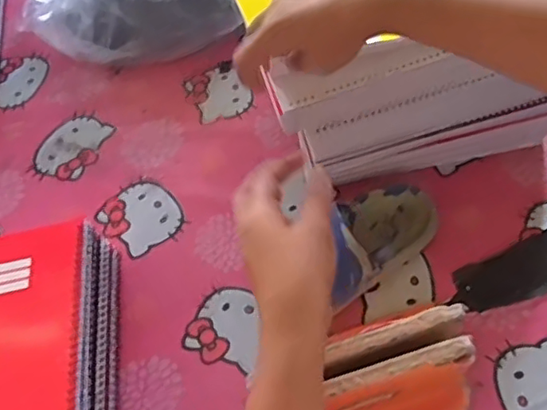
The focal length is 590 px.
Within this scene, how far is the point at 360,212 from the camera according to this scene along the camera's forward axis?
57.7 cm

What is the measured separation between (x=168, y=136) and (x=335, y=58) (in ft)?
1.010

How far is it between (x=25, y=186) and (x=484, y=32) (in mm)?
531

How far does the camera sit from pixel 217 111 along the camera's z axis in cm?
67.4

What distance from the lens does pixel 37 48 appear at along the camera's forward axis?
0.775 meters

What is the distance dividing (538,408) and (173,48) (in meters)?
0.554

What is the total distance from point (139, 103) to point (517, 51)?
474 mm

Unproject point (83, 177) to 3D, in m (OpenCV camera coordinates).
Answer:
(-0.202, -0.036, 0.669)

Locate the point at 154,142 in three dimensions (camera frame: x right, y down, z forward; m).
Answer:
(-0.129, -0.075, 0.673)

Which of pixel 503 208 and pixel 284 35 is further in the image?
pixel 503 208

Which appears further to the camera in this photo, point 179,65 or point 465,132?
point 179,65

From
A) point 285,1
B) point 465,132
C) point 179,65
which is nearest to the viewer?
point 285,1

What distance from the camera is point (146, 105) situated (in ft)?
2.298

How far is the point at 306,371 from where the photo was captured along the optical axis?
0.355m

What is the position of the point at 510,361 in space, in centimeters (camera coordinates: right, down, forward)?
(20.3, 13.0, 50.2)

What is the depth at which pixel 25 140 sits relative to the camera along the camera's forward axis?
725mm

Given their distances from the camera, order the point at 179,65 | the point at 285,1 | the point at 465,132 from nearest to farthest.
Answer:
the point at 285,1, the point at 465,132, the point at 179,65

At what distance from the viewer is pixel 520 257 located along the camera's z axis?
53.4 cm

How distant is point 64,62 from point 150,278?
33.5cm

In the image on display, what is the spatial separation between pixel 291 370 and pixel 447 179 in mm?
316

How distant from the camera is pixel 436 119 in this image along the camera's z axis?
1.772 feet

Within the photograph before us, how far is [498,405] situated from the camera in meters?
0.490
